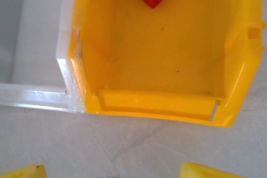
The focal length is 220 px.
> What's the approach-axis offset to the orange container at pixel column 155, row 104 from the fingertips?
about 0.087 m
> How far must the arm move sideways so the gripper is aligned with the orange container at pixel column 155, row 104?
0.036 m to the right
